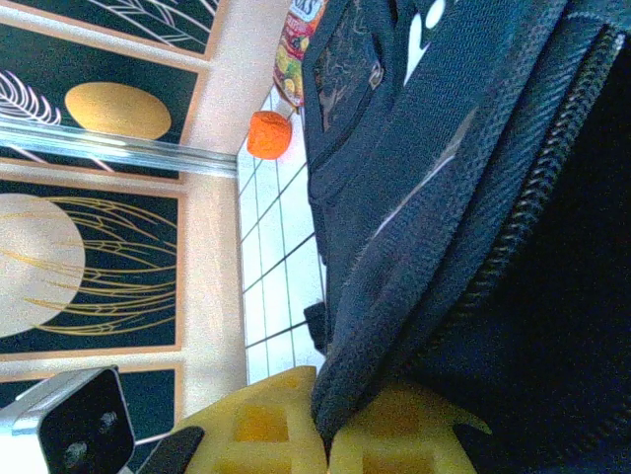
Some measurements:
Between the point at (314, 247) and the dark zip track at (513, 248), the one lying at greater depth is the point at (314, 247).
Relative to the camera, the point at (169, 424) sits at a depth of 676 millimetres.
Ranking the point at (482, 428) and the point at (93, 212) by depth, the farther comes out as the point at (93, 212).
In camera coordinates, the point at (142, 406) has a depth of 668 millimetres.
